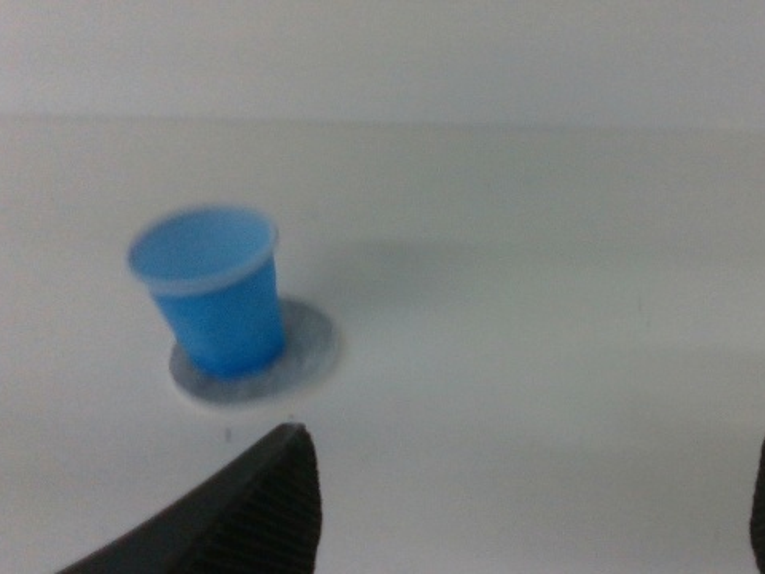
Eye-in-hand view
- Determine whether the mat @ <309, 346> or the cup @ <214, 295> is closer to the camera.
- The cup is closer to the camera.
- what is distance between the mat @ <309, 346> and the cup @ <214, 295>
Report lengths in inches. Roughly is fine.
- Roughly 3 inches.
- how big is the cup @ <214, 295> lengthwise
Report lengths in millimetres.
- I'd put the cup @ <214, 295> at 87 millimetres.
